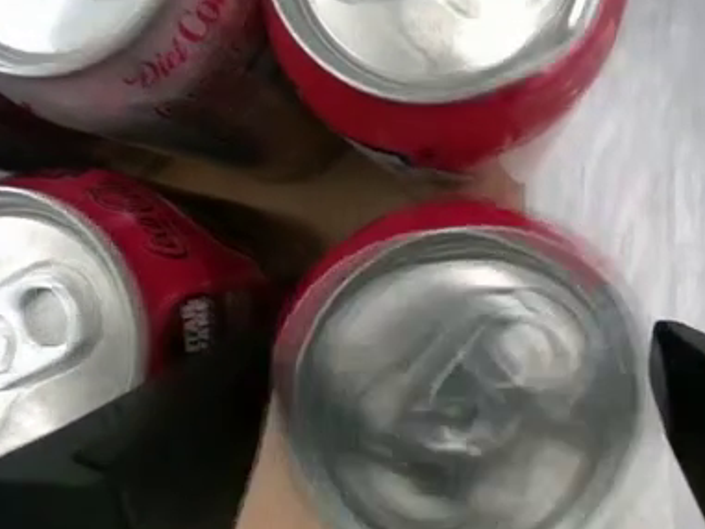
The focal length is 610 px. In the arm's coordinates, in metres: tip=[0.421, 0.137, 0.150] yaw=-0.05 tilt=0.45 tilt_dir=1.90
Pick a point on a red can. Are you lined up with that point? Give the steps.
Red can: at (452, 413)
Where the gripper would land: (462, 365)
Gap right in the image ≈ 0.000 m
Gap up in the image ≈ -0.005 m
Image right, in the arm's axes = (cos(yaw), sin(yaw)) = (cos(-0.05), sin(-0.05)) = (0.999, -0.050)
Image up, in the arm's axes = (-sin(yaw), cos(yaw)) = (0.050, 0.999)
Move = gap right × image right + gap up × image up = 0.000 × (0.999, -0.050) + (-0.005) × (0.050, 0.999) = (0.000, -0.005) m
Target = tip + move = (0.421, 0.137) + (0.000, -0.005) = (0.421, 0.132) m
Length of the move = √(0.000² + (-0.005)²) = 0.005 m
Lined up (within 0.02 m)? 0.005 < 0.02, so yes
